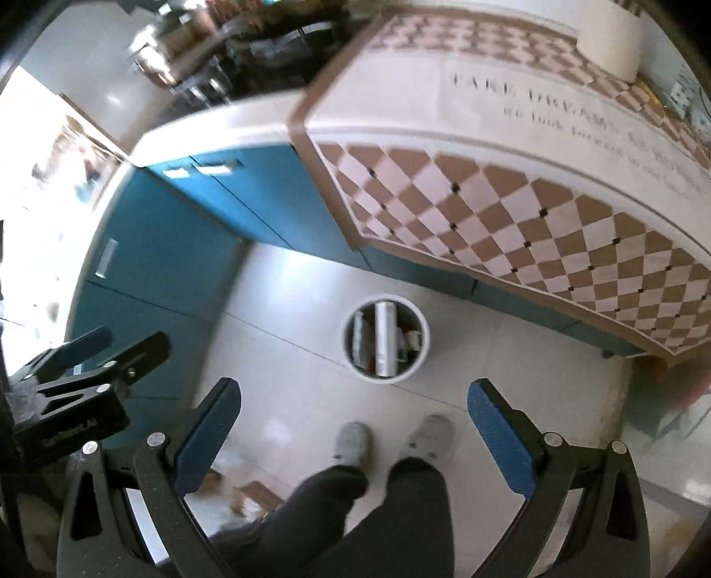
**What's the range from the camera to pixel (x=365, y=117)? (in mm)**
It's 286 mm away.

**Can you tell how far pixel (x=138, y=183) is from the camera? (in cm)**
About 63.5 cm from the camera.

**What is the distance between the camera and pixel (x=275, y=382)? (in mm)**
Roughly 1086 mm from the viewpoint.

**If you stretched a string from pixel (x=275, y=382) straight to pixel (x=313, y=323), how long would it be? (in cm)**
Straight line: 30.1 cm.

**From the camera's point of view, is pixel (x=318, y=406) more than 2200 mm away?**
Nope

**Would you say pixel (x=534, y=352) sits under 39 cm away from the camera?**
Nope

